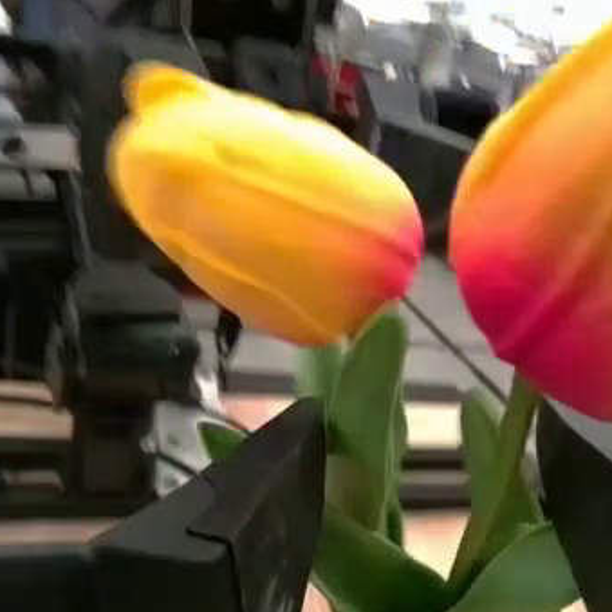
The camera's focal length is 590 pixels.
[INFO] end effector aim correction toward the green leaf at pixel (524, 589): 1.6 centimetres right and 2.6 centimetres down
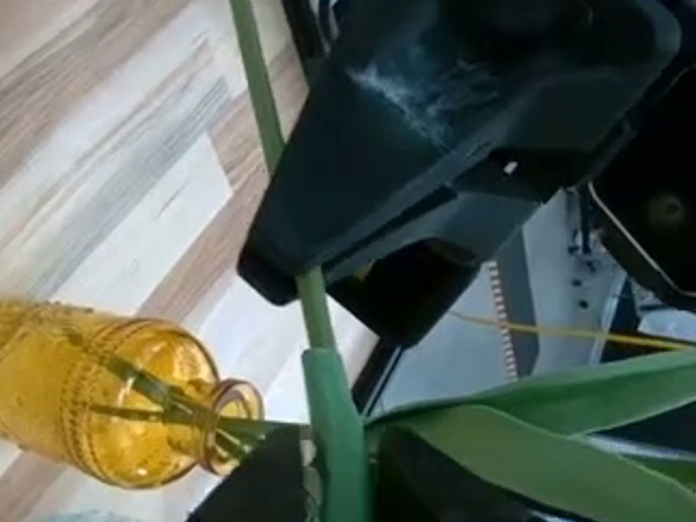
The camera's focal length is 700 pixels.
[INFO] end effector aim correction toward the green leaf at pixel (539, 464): 4.3 centimetres right and 1.7 centimetres down
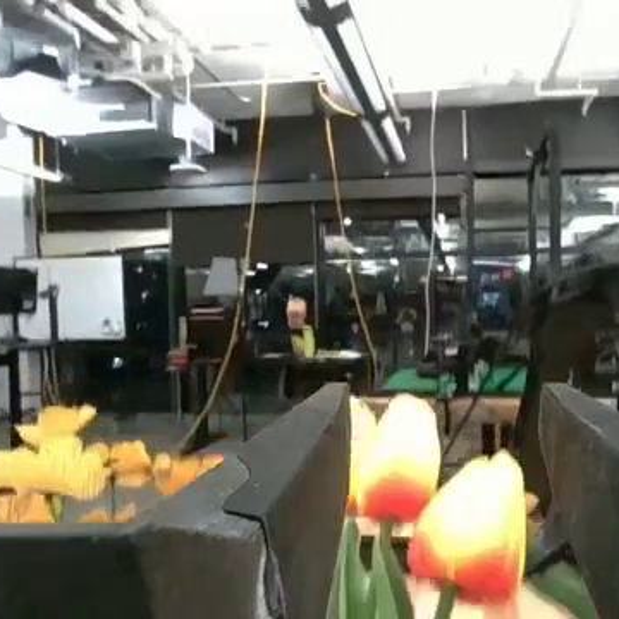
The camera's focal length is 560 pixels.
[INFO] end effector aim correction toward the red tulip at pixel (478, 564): 1.3 centimetres right and 6.1 centimetres down
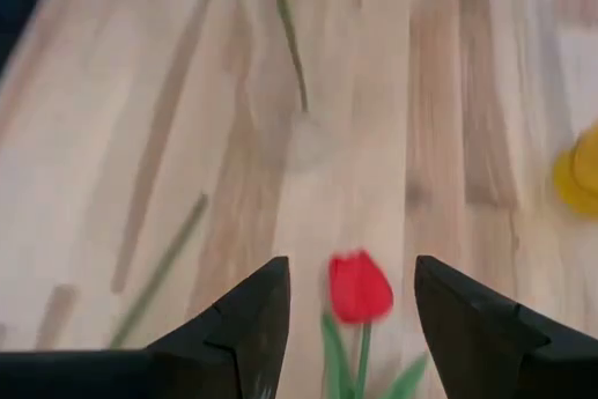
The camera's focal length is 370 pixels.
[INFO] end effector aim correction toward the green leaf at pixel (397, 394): 3.6 centimetres right and 12.4 centimetres down
